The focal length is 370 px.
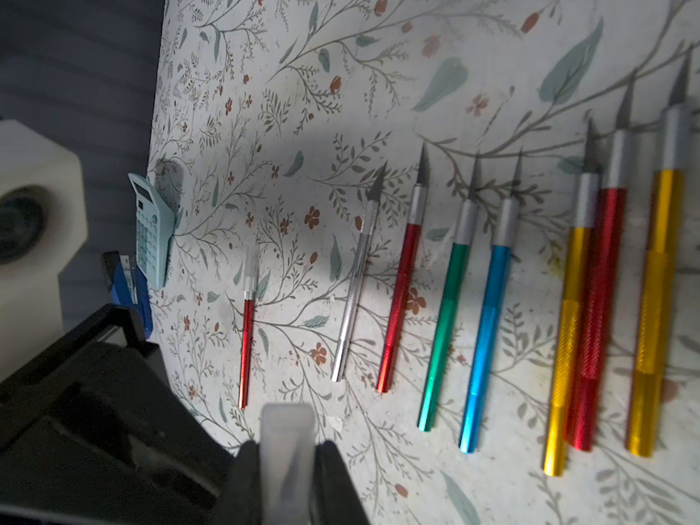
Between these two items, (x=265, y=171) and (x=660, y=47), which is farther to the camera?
(x=265, y=171)

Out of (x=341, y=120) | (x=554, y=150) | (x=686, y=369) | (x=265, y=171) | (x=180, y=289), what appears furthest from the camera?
(x=180, y=289)

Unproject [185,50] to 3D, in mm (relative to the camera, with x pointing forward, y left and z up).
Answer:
(482, 235, 280)

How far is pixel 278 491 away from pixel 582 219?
14.7cm

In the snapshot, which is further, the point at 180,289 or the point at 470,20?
the point at 180,289

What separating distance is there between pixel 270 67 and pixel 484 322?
281 millimetres

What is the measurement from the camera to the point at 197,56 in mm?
454

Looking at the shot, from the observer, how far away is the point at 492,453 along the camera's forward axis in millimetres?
185

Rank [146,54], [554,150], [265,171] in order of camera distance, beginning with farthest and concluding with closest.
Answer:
[146,54]
[265,171]
[554,150]

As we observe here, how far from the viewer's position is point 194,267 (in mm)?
422

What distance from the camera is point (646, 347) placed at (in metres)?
0.146

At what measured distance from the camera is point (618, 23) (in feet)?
0.526

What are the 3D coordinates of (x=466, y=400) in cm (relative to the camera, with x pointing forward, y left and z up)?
(18.8, -5.4, -6.2)

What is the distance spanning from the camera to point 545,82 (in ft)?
0.581

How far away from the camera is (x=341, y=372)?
9.74 inches

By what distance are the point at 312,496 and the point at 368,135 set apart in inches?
8.16

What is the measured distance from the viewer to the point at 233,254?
0.361 metres

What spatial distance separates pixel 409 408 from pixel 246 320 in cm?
16.8

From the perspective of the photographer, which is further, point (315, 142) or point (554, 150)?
point (315, 142)

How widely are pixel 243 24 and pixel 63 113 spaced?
0.385m

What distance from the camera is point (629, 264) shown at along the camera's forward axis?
0.155 metres

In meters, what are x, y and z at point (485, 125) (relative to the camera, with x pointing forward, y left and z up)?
(0.194, -0.065, 0.064)

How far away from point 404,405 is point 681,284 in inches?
5.10
